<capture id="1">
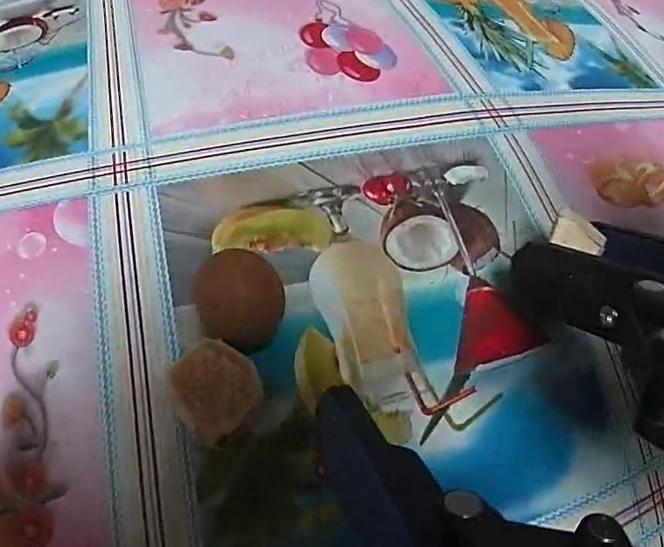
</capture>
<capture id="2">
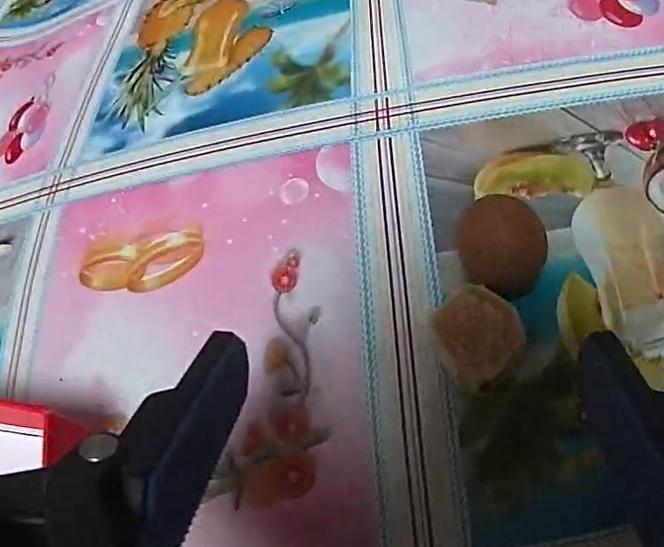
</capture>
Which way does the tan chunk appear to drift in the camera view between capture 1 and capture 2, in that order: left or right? right
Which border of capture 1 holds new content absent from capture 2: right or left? right
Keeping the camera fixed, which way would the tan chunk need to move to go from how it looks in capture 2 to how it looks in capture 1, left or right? left
